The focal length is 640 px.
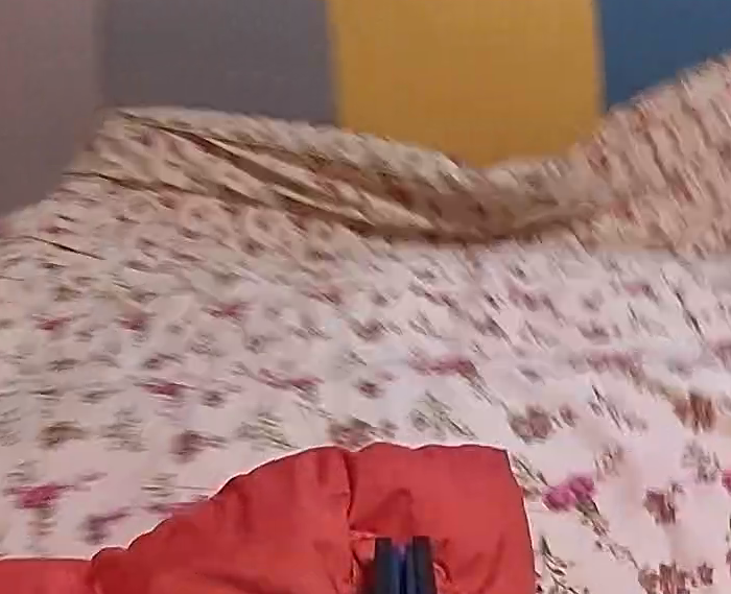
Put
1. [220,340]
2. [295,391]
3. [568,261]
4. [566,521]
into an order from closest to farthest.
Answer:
1. [566,521]
2. [295,391]
3. [220,340]
4. [568,261]

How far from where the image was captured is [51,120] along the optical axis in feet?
4.294

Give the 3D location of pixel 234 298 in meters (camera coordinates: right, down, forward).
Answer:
(-0.126, -0.001, 0.610)

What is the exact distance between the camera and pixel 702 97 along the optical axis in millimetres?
838

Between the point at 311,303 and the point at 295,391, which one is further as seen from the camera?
the point at 311,303

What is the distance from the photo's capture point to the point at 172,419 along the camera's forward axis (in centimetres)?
38.3

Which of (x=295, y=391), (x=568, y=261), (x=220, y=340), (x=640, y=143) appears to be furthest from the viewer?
(x=640, y=143)

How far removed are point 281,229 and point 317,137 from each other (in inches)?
5.70

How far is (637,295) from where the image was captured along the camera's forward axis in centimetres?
56.8

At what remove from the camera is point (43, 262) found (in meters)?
0.694

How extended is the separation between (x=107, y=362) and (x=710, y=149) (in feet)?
2.807

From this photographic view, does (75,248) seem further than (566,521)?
Yes

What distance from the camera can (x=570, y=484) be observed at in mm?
305

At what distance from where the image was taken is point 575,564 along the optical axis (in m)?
0.263

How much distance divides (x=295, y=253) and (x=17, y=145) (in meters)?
0.906

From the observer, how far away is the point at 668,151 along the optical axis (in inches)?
33.83

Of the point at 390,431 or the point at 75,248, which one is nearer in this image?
the point at 390,431

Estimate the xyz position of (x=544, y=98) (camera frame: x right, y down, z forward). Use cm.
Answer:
(25.3, -29.3, 87.6)

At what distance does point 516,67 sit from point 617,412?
66.4 cm

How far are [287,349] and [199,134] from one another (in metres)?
0.510

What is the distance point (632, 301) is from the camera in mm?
562

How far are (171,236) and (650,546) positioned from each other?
0.776 m

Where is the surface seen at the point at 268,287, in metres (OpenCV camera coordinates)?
(-0.093, -0.010, 0.618)
